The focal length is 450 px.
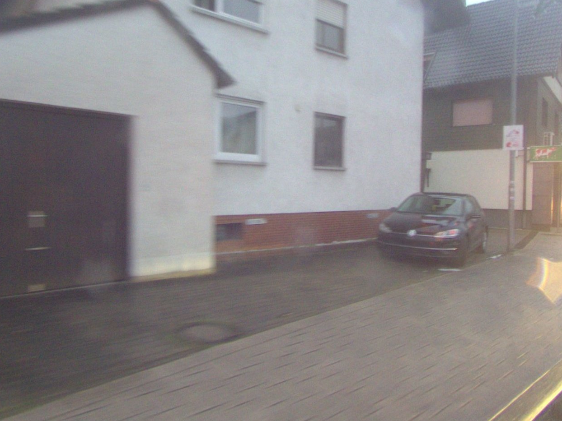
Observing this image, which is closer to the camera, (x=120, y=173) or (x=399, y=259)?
(x=120, y=173)

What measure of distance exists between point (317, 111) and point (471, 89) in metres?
13.0

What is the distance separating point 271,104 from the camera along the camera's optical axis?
387 inches

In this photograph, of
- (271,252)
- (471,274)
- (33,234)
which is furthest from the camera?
(271,252)

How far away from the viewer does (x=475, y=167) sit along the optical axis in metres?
21.1

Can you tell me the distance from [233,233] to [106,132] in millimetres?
4191

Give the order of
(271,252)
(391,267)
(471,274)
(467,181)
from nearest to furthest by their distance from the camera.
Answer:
(471,274) < (391,267) < (271,252) < (467,181)

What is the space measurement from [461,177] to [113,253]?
18791 mm

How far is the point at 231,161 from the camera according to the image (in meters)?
9.15

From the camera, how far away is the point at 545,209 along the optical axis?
1956cm

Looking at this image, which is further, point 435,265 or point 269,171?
point 269,171

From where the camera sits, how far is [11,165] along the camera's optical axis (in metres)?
5.15

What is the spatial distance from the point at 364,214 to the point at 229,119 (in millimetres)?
4756

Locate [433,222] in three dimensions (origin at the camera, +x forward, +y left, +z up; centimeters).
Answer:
(907, -297, -21)

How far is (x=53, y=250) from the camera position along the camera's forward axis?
18.0ft

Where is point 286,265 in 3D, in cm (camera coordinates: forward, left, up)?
(833, -9, -97)

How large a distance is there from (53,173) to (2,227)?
86 cm

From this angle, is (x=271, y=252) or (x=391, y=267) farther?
(x=271, y=252)

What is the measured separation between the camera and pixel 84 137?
18.9 ft

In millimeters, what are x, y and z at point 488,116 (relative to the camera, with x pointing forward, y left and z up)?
(20903, -9336, 4106)

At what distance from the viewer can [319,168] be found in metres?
11.0

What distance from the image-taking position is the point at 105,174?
6050 millimetres

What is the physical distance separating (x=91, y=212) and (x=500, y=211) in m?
19.2
